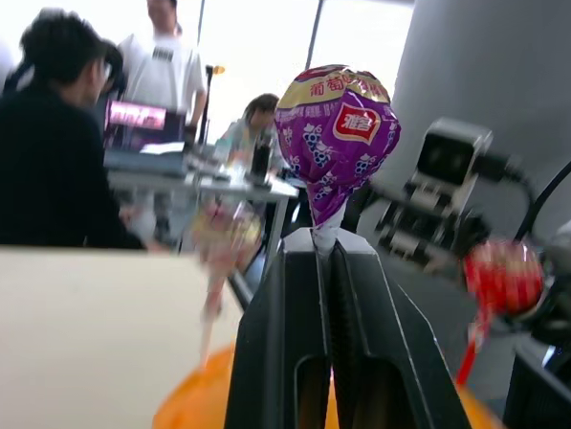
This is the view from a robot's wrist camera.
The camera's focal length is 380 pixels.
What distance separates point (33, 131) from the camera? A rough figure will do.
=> Close to 89 centimeters.
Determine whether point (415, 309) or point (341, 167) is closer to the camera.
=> Point (415, 309) is the nearer one.
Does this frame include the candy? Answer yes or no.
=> yes
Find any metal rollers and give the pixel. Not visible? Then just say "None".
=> None
